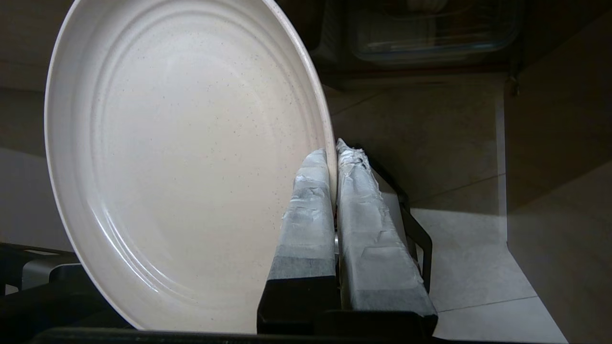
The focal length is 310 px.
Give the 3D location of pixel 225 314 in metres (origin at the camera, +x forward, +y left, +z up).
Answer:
(0.178, 0.047, -0.082)

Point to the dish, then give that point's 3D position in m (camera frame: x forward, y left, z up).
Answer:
(182, 162), at (0.187, 0.076, 0.007)

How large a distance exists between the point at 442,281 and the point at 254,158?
887mm

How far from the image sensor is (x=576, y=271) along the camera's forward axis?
0.412 metres

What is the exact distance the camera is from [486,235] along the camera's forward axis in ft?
2.709

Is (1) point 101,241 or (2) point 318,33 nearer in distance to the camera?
(1) point 101,241

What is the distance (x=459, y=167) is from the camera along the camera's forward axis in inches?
33.21

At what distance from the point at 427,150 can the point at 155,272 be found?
2.668 ft

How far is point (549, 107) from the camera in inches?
18.25

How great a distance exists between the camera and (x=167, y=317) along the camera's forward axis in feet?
0.614

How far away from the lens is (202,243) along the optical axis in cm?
18.9

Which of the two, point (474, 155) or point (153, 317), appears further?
point (474, 155)

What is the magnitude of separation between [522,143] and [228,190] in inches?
25.16

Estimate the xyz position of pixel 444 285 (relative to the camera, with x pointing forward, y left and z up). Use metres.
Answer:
(0.880, -0.395, -0.322)

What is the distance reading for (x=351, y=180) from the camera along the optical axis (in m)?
0.112

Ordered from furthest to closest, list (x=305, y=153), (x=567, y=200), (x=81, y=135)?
(x=567, y=200), (x=81, y=135), (x=305, y=153)

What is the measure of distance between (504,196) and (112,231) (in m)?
0.886

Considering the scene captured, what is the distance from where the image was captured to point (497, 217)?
31.92 inches
